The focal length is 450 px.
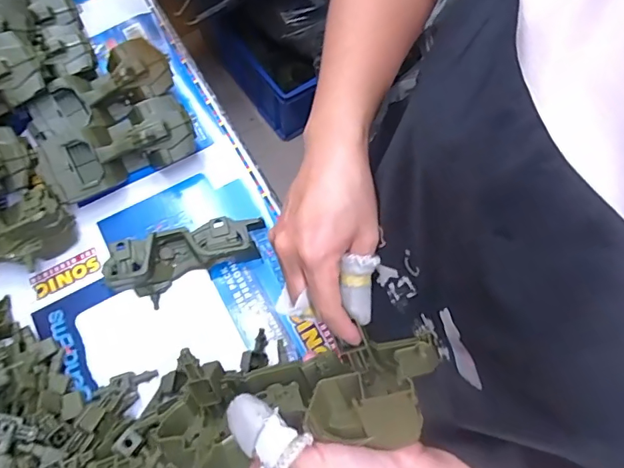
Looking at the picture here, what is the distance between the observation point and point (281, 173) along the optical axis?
1518 millimetres

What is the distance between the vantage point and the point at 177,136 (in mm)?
525

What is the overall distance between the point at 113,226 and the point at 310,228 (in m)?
0.364

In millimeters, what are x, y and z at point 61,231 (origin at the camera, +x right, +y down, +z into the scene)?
(-277, -3, 484)

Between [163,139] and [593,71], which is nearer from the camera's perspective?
[593,71]

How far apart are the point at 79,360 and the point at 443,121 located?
460mm

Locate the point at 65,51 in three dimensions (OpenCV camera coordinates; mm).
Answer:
(-314, -232, 541)

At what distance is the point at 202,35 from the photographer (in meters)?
1.212

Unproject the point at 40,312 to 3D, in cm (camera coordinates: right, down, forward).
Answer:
(-30.5, 8.7, 49.6)

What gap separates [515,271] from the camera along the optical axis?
0.177 meters

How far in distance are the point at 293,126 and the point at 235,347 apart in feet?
2.637

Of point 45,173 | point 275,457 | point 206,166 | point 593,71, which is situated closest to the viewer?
point 593,71

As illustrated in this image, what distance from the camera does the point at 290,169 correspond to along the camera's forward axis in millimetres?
1529

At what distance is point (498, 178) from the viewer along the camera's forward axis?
17.1 centimetres

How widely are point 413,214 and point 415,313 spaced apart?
77 mm

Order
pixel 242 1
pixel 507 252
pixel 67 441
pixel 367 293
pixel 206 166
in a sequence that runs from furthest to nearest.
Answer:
pixel 242 1 → pixel 206 166 → pixel 67 441 → pixel 367 293 → pixel 507 252

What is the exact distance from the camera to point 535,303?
6.79 inches

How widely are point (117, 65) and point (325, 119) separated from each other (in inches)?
14.53

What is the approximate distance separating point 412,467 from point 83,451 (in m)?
0.294

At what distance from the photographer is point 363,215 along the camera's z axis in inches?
10.82

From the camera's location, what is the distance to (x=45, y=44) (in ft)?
1.730

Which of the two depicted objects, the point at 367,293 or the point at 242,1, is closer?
the point at 367,293

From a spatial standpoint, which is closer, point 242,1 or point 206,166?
point 206,166
